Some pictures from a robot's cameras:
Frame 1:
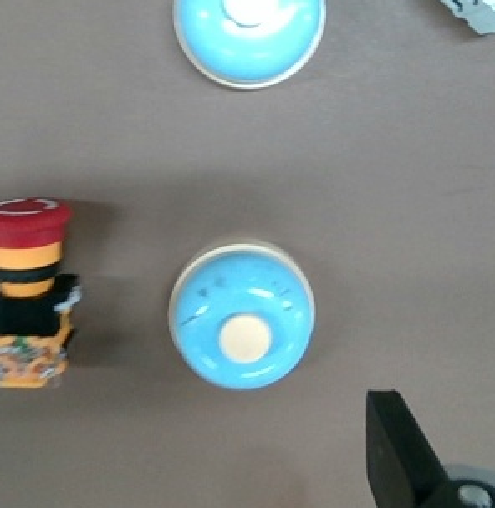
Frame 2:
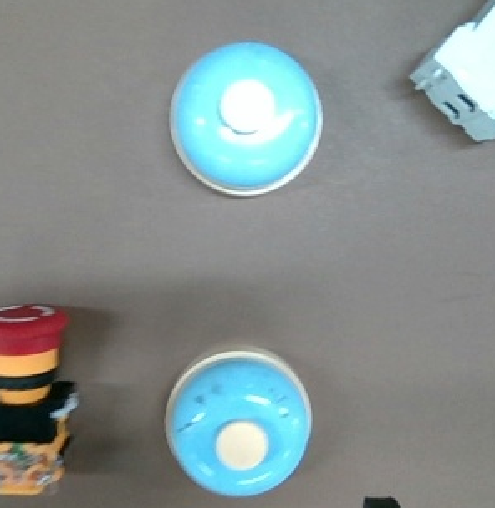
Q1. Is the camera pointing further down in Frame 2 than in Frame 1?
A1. no

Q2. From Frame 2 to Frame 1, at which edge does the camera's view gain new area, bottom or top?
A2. bottom

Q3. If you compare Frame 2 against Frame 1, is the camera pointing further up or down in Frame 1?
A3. down

